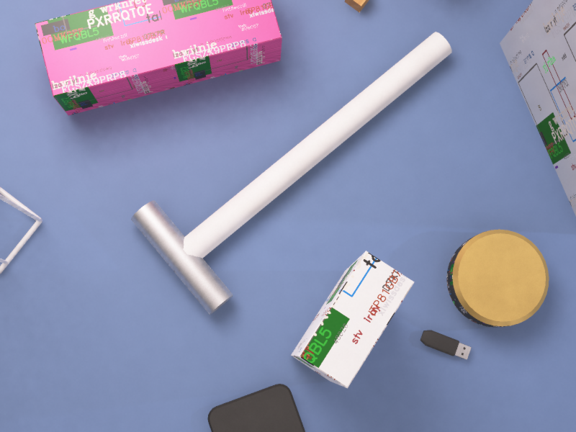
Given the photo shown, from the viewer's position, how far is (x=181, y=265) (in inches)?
33.37

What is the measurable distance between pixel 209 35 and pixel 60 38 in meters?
0.128

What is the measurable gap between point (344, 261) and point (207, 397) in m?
0.172

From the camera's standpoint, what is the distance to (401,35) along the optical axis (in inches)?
35.79

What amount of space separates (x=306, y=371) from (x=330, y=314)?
180 mm

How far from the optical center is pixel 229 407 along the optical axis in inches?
33.41

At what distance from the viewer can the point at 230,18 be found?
836 millimetres

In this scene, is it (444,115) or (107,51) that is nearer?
(107,51)

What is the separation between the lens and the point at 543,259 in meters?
0.850

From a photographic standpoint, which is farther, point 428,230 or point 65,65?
point 428,230

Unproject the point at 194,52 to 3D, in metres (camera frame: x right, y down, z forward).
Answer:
(-0.080, -0.140, 0.831)

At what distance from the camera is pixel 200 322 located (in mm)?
866

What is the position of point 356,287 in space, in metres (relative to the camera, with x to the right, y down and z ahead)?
(0.049, 0.052, 0.701)

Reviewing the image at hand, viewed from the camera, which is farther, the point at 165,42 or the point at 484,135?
the point at 484,135

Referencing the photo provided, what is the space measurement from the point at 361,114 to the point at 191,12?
175mm

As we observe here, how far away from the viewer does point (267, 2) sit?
839mm

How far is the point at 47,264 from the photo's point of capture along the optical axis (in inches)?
34.24
